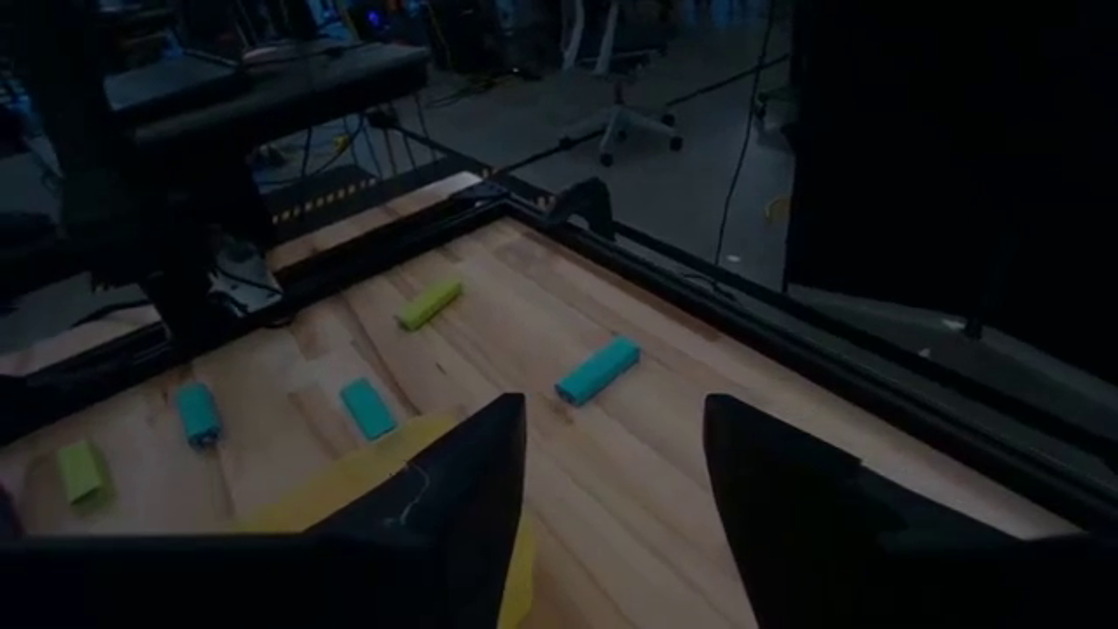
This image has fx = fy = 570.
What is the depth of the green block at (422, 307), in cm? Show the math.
Real size ≈ 7.6 cm
Edges: (401, 325), (457, 280)
Apparent size = √((457 - 401)² + (325 - 280)²) = 72 px
Distance = focal length · real size / apparent size = 570 · 7.6 / 72 = 60.2 cm
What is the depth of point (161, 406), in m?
0.513
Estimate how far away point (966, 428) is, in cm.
35.9
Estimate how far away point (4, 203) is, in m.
0.801
